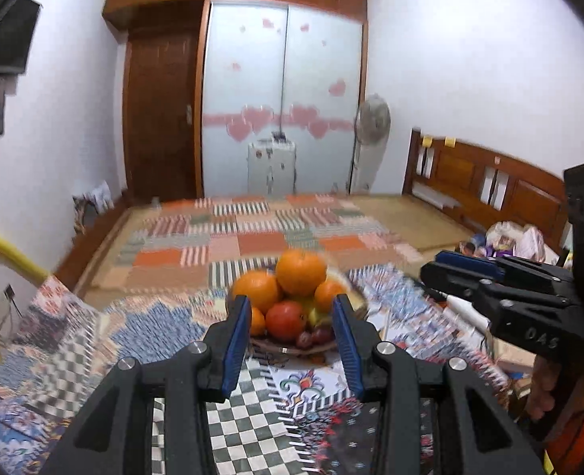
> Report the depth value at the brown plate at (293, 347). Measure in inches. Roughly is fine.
10
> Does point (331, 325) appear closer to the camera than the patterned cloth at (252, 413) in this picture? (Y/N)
N
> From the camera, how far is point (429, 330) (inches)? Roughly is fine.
12
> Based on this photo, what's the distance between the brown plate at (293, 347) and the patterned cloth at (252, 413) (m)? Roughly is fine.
0.09
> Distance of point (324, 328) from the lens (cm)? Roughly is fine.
28
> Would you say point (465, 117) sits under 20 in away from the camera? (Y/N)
N
